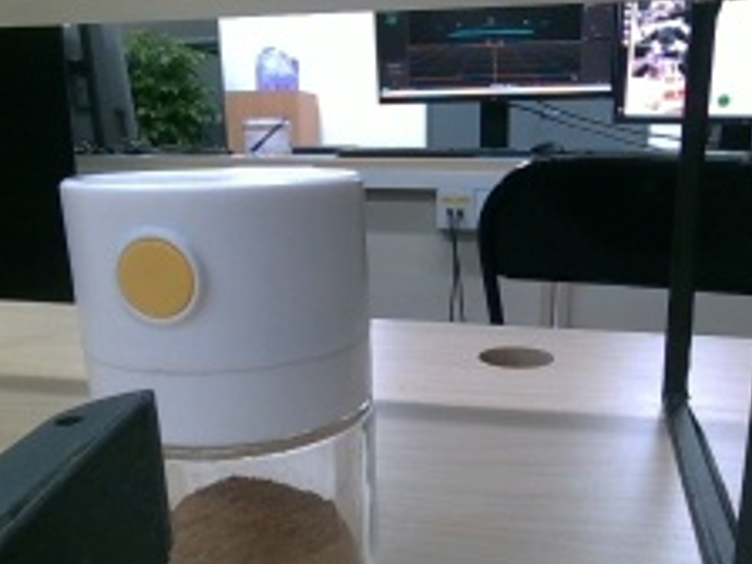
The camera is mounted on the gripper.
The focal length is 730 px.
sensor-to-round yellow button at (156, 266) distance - 13 centimetres.
